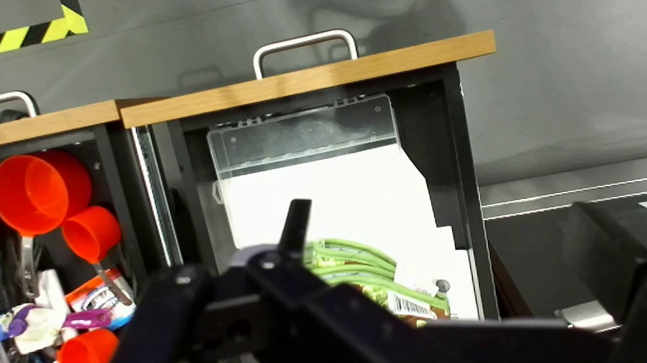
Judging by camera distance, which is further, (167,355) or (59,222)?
(59,222)

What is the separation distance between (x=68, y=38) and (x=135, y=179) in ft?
3.273

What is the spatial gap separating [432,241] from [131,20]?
1.091m

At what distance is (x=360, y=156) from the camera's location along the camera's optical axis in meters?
0.512

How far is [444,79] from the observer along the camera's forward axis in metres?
0.416

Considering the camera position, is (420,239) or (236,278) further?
(420,239)

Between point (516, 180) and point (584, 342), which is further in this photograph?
point (516, 180)

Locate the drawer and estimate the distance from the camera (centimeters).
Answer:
[310, 78], 41.7 centimeters

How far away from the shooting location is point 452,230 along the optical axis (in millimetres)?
513

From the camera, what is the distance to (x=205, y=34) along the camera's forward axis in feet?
4.086

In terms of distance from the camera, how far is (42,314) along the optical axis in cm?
57.6

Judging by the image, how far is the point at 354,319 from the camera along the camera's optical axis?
0.088m

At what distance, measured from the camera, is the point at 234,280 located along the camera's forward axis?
117mm

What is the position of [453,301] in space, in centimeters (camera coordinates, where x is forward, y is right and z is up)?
(51.9, 14.5, -13.3)

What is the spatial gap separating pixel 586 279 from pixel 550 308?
452 mm

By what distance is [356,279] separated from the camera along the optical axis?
484 millimetres

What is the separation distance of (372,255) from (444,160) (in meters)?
0.130

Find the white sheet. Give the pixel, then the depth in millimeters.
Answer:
(322, 188), 526 millimeters

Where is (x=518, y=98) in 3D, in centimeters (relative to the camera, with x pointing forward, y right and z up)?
(115.6, 49.2, 20.9)

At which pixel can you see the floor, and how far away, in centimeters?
(555, 33), 111.1 centimeters
